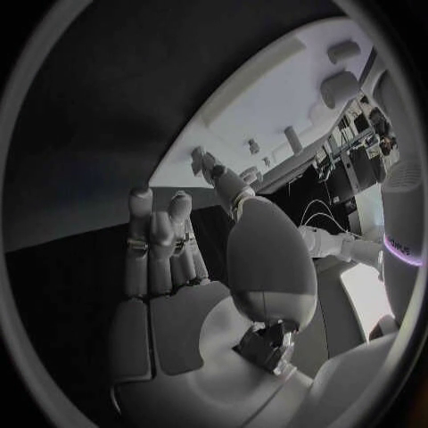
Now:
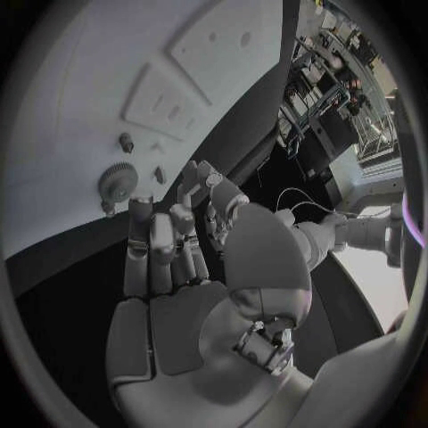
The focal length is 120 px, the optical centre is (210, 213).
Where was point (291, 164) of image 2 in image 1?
[319, 186]
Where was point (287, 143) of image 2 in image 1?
[320, 167]
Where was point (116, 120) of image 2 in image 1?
[270, 151]
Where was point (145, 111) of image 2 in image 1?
[279, 153]
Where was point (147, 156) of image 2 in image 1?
[262, 165]
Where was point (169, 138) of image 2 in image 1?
[272, 161]
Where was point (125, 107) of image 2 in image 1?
[275, 148]
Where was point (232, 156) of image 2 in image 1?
[282, 171]
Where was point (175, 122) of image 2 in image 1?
[281, 157]
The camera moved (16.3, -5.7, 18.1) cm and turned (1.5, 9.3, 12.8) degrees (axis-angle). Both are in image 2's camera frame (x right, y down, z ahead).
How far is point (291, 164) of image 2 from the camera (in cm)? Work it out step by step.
In image 1: (319, 186)
Lens distortion: too large to triangulate
Depth by eye ≈ 190.4 cm
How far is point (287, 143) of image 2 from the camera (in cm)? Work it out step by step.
In image 1: (320, 167)
Lens distortion: too large to triangulate
Depth by eye ≈ 99.0 cm
